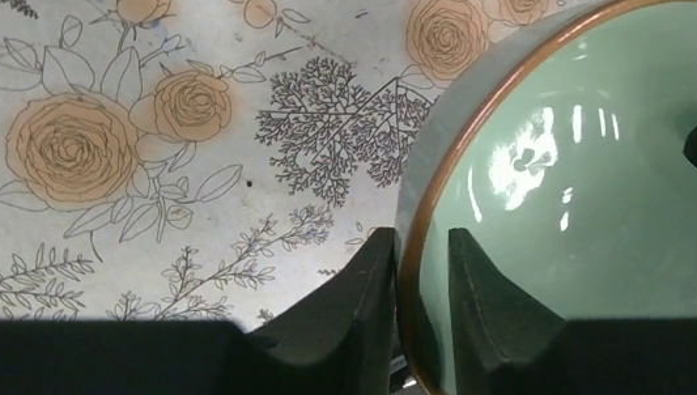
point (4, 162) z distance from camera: 0.203 metres
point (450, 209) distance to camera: 0.154 metres
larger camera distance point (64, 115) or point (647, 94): point (64, 115)
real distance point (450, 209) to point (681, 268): 0.079 metres
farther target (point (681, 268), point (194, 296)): point (194, 296)
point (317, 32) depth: 0.218 metres
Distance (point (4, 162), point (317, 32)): 0.114 metres
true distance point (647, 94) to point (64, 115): 0.188 metres
